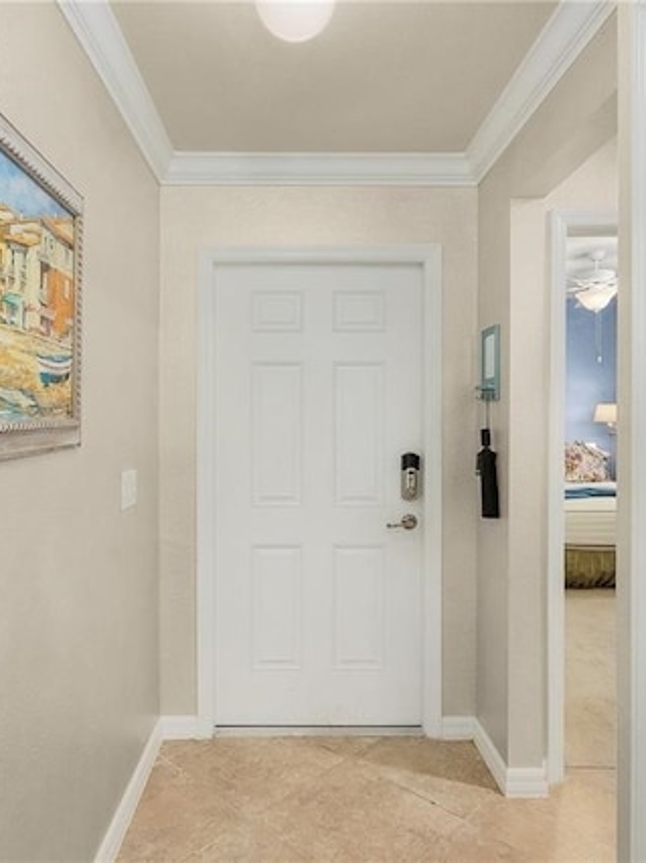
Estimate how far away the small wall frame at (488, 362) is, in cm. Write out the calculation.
Endpoints: (490, 324), (489, 401)
True size ≈ 31.3 cm
Apparent size = sqrt((490 - 489)^2 + (401 - 324)^2) = 77 px
Focal length ≈ 600 px
Depth = focal length * true size / apparent size = 600 * 31.3 / 77 = 243.9 cm
